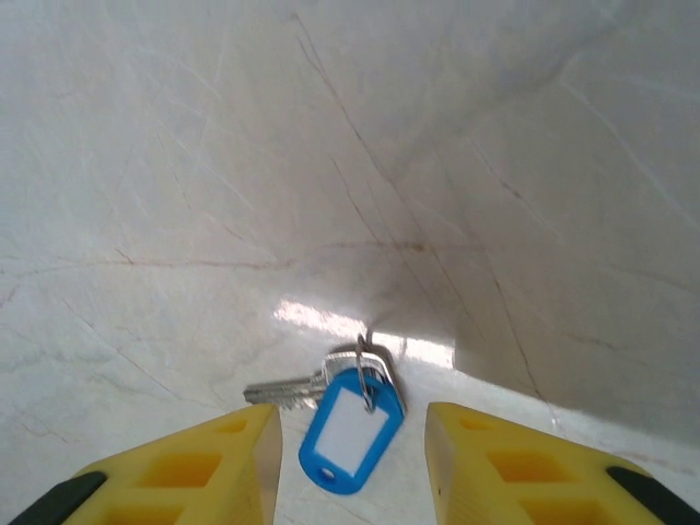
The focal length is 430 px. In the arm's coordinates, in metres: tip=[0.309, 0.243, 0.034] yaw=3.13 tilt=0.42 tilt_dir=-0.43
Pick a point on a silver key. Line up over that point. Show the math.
Silver key: at (287, 389)
Going straight down, the gripper lands at: (380, 379)
Gap right in the image ≈ -0.030 m
Gap up in the image ≈ -0.012 m
Image right, in the arm's axes = (cos(yaw), sin(yaw)) = (cos(3.13), sin(3.13)) = (-1.000, 0.012)
Image up, in the arm's axes = (-sin(yaw), cos(yaw)) = (-0.012, -1.000)
Move = gap right × image right + gap up × image up = -0.030 × (-1.000, 0.012) + (-0.012) × (-0.012, -1.000) = (0.030, 0.012) m
New position = tip + move = (0.309, 0.243) + (0.030, 0.012) = (0.339, 0.255) m
Distance to move = √(0.030² + 0.012²) = 0.032 m
Lined up to begin with (within 0.02 m)? 0.032 ≥ 0.02, so no
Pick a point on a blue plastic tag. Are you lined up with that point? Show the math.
Blue plastic tag: at (349, 432)
Going straight down, the gripper lands at: (380, 379)
Gap right in the image ≈ -0.009 m
Gap up in the image ≈ -0.020 m
Image right, in the arm's axes = (cos(yaw), sin(yaw)) = (cos(3.13), sin(3.13)) = (-1.000, 0.012)
Image up, in the arm's axes = (-sin(yaw), cos(yaw)) = (-0.012, -1.000)
Move = gap right × image right + gap up × image up = -0.009 × (-1.000, 0.012) + (-0.020) × (-0.012, -1.000) = (0.009, 0.020) m
New position = tip + move = (0.309, 0.243) + (0.009, 0.020) = (0.318, 0.263) m
Distance to move = √(0.009² + 0.020²) = 0.022 m
Lined up (within 0.02 m)? 0.022 ≥ 0.02, so no
